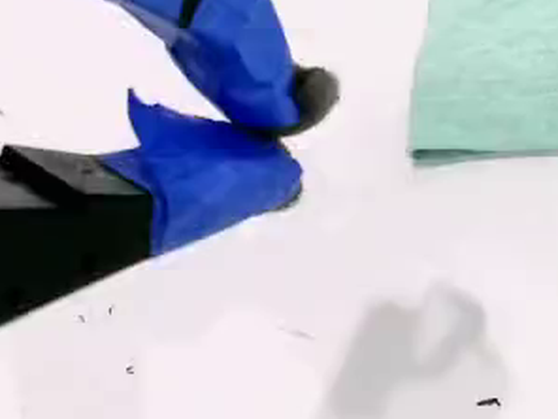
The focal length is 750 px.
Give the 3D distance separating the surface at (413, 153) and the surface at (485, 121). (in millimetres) It's about 19 mm.
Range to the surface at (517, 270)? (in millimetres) Estimated at 157 mm.
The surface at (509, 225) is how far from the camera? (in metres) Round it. It's roughly 0.16 m from the lens.
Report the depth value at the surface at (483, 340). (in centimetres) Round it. It's roughly 16 cm from the lens.
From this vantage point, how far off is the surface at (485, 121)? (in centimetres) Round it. Maybe 16 cm.
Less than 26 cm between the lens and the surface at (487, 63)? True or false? true
